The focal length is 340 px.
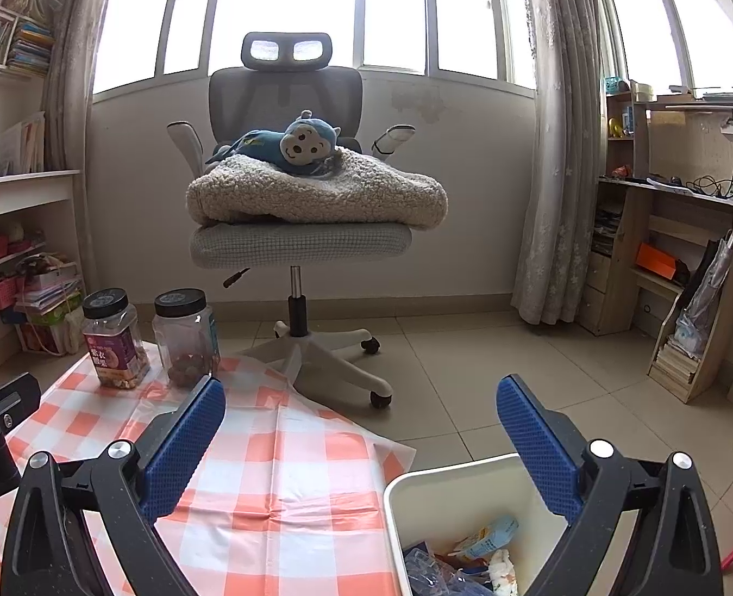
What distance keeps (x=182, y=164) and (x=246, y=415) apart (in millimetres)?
1146

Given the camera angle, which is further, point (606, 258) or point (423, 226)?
point (606, 258)

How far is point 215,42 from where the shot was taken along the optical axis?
3.288 ft

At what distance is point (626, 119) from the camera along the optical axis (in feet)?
3.873

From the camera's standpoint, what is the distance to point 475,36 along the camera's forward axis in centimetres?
114.7

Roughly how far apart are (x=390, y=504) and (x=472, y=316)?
1271 mm

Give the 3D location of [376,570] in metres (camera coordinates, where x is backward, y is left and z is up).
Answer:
(-0.249, -0.011, -0.269)

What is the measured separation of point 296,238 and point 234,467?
40.1cm

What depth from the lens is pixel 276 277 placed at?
4.551ft

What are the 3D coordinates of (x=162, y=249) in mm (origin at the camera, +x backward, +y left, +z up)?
(-1249, 881, 202)

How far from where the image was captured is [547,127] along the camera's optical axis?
1.068 metres

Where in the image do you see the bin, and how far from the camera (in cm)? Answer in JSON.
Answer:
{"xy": [471, 491], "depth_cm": 38.5}

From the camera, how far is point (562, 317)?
1332 millimetres

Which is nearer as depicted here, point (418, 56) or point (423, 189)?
point (423, 189)

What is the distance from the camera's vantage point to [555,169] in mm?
1091

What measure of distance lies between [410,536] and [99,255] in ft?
5.281

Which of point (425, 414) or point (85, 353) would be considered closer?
point (425, 414)

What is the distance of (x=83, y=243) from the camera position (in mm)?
1063
